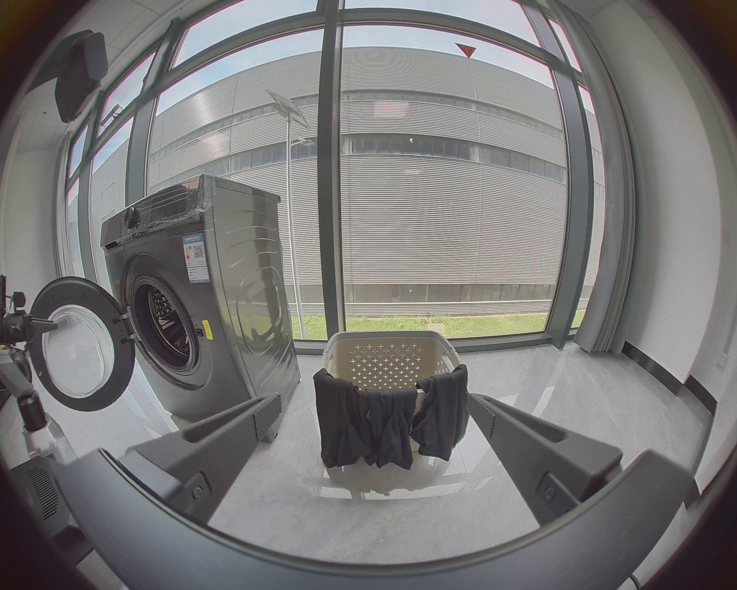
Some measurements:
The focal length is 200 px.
Input: Which one is less deep in the scene, pixel (472,350) or pixel (335,465)?
Output: Pixel (335,465)
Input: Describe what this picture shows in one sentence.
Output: A grey washing machine with its round door open stands beside a light-coloured basket with dark cloth draped over its rim, in front of large windows facing a grey building.
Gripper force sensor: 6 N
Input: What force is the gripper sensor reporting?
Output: The gripper force sensor reports 6 N.
Input: How far does pixel (514,272) sit from the basket at (387,361)? Roughly is fine.
Output: ~94 cm
Input: What's the range from the camera to the basket at (387,361)? Roughly is fine.
Output: ~72 cm
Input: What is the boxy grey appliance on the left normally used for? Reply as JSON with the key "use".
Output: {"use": "washing clothes"}
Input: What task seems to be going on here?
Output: Doing the laundry
Input: Estimate the distance between the camera and pixel (514,272). Roughly is fine.
Output: ~103 cm
